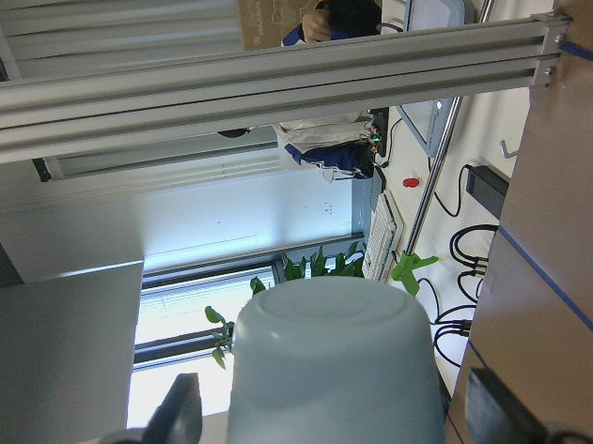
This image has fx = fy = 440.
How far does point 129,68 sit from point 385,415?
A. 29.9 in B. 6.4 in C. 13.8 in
C
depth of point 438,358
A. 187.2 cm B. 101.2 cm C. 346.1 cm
B
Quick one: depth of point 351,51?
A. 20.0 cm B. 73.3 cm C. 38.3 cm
C
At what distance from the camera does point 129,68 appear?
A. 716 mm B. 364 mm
B
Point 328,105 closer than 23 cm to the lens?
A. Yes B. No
B
